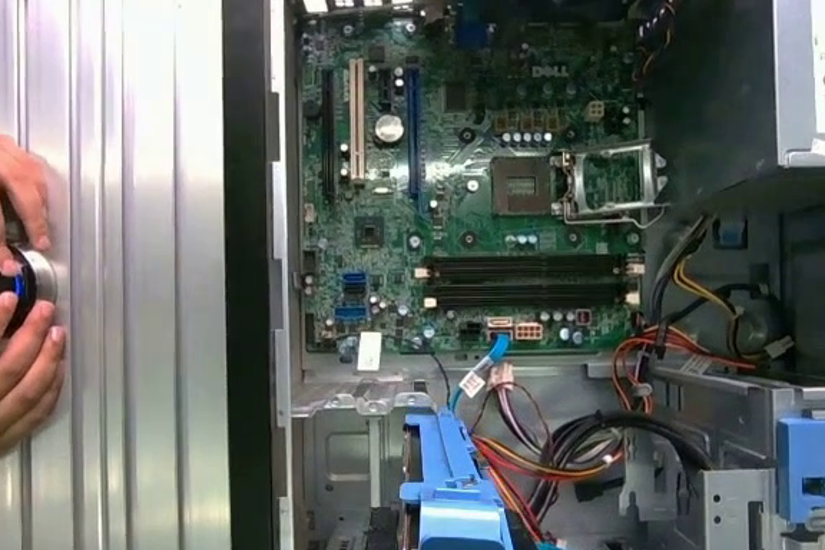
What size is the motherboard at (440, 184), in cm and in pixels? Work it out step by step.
Actual size: about 24.3 cm
Edges: (302, 184), (646, 184)
Apparent size = 646 - 302 = 344 px
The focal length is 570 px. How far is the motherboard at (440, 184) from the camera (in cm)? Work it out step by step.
Distance from the camera = focal length * actual size / apparent size = 570 * 24.3 / 344 = 40.3 cm
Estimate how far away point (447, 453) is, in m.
0.17
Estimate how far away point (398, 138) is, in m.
0.40
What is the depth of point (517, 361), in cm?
41.5
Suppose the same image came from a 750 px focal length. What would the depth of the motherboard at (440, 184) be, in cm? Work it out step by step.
Distance from the camera = focal length * actual size / apparent size = 750 * 24.3 / 344 = 53.0 cm
